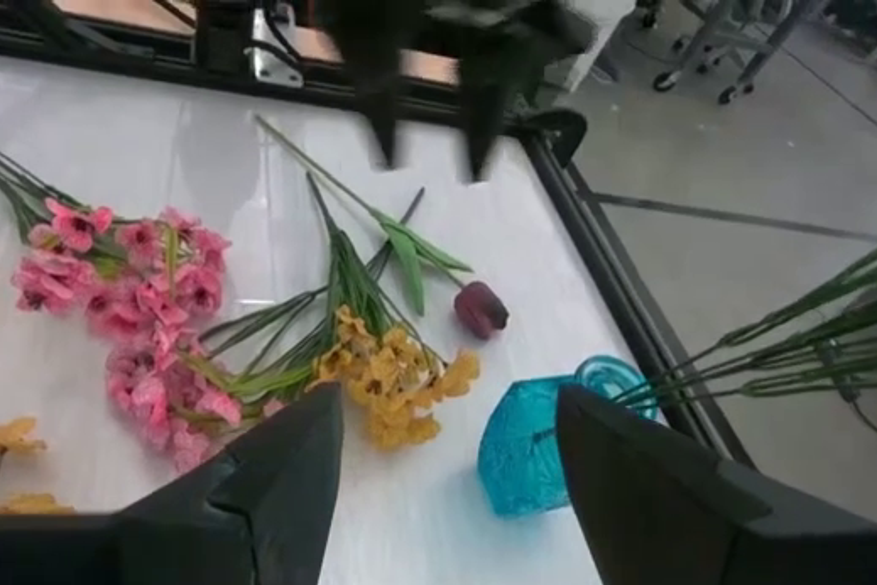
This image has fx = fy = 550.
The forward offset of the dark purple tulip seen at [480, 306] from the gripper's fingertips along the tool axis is 31cm.
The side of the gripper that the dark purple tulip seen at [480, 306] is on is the right.
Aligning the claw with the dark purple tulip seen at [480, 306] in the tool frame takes 5cm to the right and 10cm down.
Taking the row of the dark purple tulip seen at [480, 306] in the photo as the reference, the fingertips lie below it.
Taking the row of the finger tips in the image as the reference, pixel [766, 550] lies below it.
